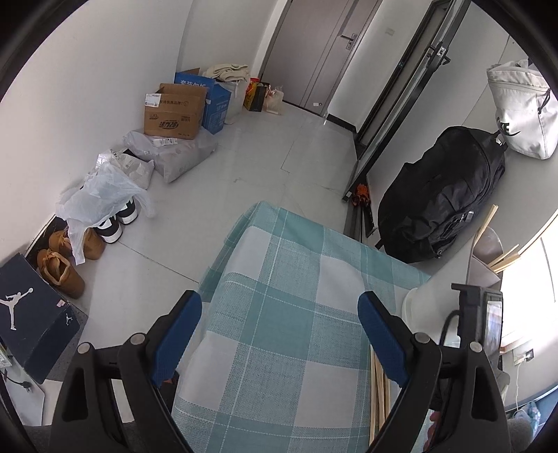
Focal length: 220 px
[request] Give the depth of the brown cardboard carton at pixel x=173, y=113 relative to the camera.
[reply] 73 cm
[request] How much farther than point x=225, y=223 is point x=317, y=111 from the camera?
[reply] 128 cm
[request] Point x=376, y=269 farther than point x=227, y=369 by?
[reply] 15 cm
